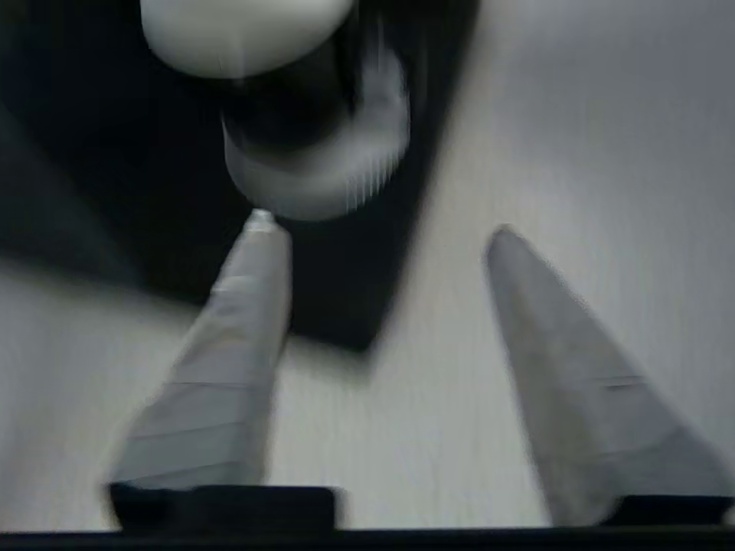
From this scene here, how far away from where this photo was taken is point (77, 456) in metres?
0.210

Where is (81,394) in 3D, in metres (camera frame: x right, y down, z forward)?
(-0.129, 0.054, 0.217)

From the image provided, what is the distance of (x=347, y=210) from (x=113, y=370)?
0.136 meters

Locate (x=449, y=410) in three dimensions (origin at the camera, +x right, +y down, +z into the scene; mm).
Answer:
(36, 61, 223)

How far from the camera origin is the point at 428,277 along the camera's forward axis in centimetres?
24.8

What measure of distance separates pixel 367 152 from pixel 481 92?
0.252 ft

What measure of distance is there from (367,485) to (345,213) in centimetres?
13.3

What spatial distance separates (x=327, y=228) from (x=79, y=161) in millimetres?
151

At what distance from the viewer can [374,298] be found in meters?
0.242

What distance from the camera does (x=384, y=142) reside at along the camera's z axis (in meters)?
0.258

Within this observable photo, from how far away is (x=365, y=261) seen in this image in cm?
24.9

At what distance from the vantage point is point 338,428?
22.4cm

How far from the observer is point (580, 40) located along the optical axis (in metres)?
0.273

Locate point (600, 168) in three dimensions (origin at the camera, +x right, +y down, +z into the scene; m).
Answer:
(0.117, -0.054, 0.253)

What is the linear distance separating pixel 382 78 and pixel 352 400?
6.62 inches

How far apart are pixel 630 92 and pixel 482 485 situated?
212 millimetres

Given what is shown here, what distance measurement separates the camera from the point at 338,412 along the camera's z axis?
0.226 m

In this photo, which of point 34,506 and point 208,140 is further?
point 208,140

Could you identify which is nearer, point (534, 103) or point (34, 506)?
point (34, 506)

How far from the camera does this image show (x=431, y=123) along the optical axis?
271 mm
